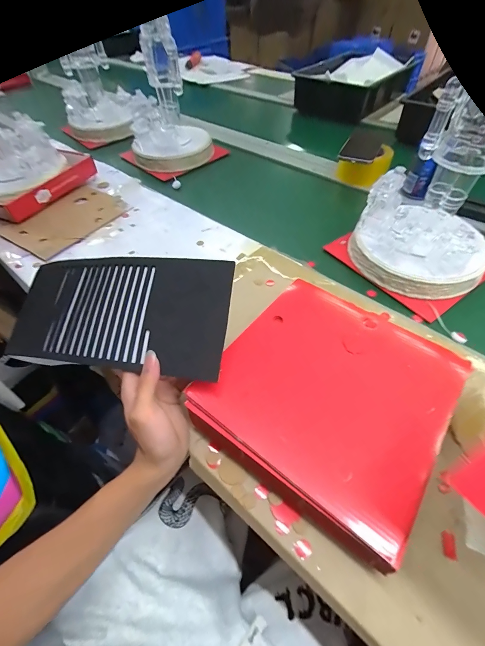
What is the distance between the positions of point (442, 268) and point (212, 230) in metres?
0.40

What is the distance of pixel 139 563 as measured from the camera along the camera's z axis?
1.295 feet

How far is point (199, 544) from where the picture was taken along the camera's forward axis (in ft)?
1.45

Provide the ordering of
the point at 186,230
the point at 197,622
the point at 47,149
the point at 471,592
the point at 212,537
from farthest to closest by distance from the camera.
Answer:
1. the point at 47,149
2. the point at 186,230
3. the point at 212,537
4. the point at 197,622
5. the point at 471,592

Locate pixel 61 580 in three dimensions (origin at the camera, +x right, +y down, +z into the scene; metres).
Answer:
(-0.163, 0.231, 0.271)

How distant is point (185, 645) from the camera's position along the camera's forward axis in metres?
0.34

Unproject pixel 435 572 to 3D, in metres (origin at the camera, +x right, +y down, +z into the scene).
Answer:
(0.166, 0.215, 0.261)

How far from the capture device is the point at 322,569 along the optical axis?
0.877 ft

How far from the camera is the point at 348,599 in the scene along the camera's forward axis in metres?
0.25

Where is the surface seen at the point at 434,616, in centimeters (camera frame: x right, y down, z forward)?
(15.4, 23.6, 24.3)

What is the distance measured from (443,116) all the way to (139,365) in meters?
0.51

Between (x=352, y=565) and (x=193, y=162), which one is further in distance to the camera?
(x=193, y=162)

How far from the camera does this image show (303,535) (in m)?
0.28

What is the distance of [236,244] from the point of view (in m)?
0.56

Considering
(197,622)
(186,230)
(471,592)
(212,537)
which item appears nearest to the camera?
(471,592)

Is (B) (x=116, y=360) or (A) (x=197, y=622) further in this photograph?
(A) (x=197, y=622)

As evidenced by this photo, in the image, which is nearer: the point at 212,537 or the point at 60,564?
the point at 60,564

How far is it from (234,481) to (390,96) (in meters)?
1.28

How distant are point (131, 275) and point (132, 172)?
783 millimetres

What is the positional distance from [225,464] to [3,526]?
26.1 cm

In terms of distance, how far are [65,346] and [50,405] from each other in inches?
35.91

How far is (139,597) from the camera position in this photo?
0.38 m

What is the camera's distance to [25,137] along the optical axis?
746 millimetres
